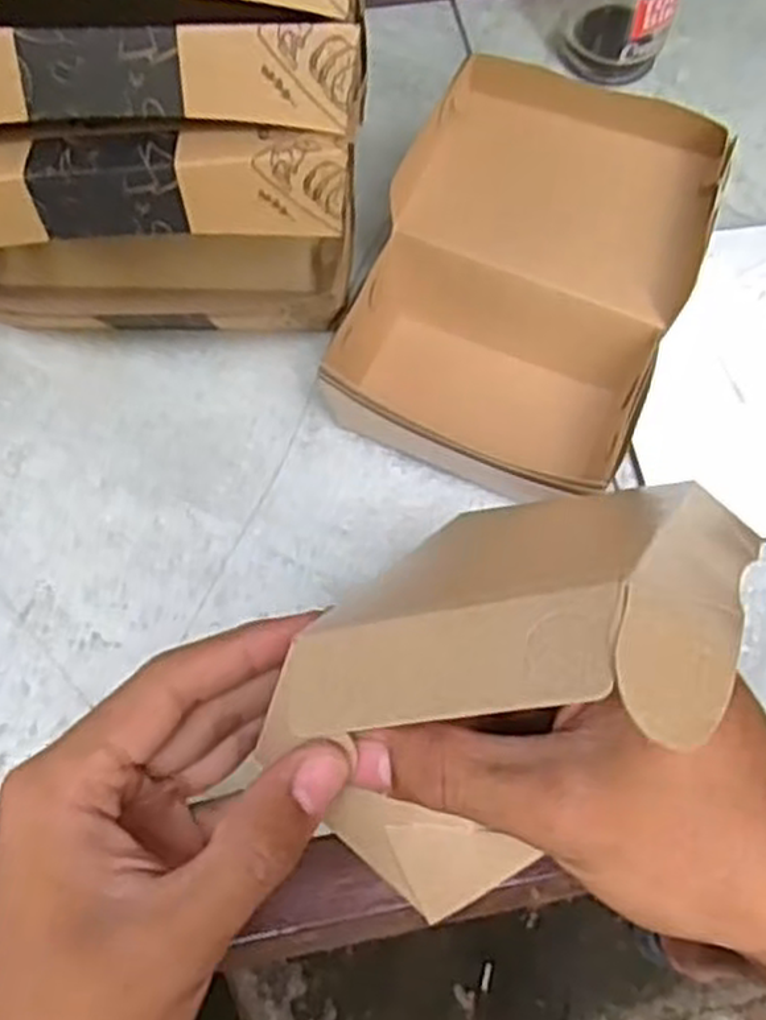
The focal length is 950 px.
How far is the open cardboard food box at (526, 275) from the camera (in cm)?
46.2
